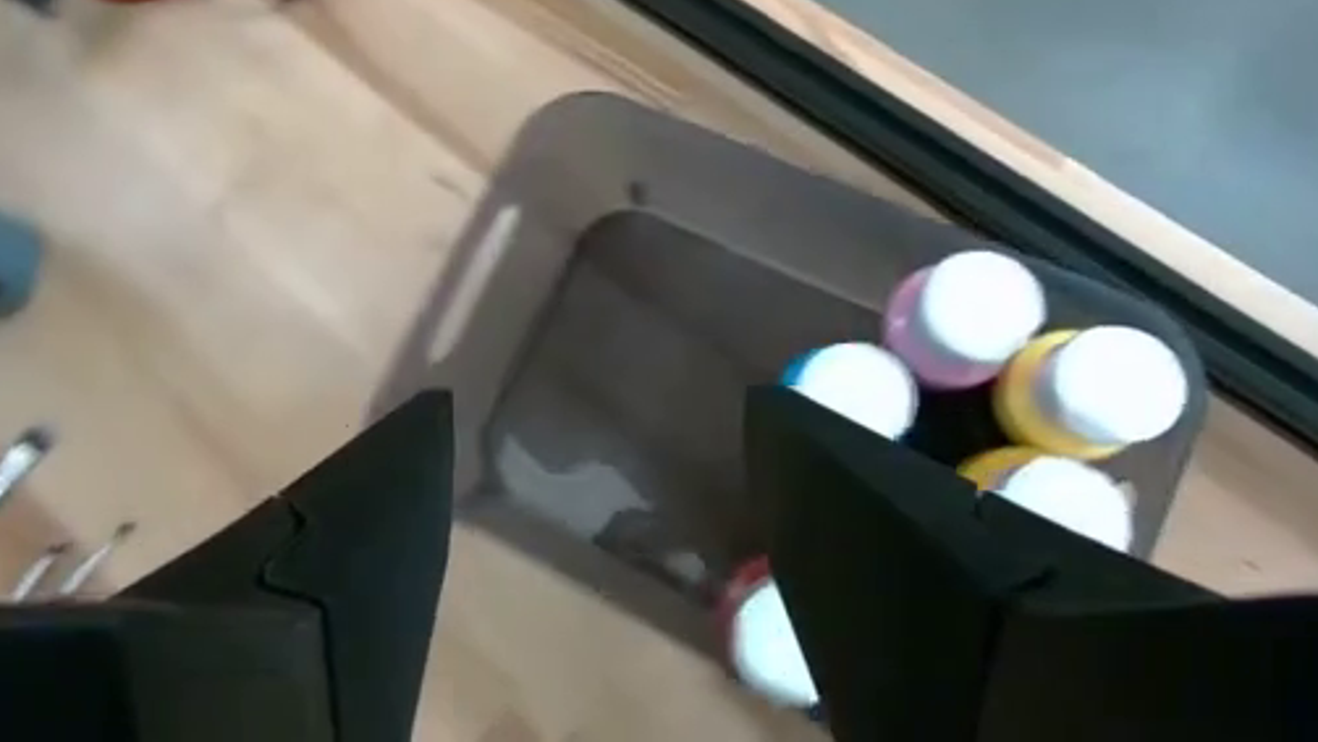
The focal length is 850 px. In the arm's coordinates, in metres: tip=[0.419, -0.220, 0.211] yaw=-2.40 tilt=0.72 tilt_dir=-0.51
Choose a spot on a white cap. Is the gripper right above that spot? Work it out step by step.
White cap: pixel (1120, 389)
Where the gripper would land: (721, 504)
Error right in the image ≈ 0.098 m
Error up in the image ≈ 0.019 m
Image right, in the arm's axes = (cos(yaw), sin(yaw)) = (cos(-2.40), sin(-2.40)) = (-0.737, -0.675)
Image up, in the arm's axes = (-sin(yaw), cos(yaw)) = (0.675, -0.737)
Move = error right · image right + error up · image up = 0.098 · (-0.737, -0.675) + 0.019 · (0.675, -0.737) = (-0.059, -0.080) m
Goal = tip + move = (0.419, -0.220) + (-0.059, -0.080) = (0.360, -0.300) m
Length of the move = √((-0.059)² + (-0.080)²) = 0.099 m
Lined up (within 0.02 m)? 0.099 ≥ 0.02, so no
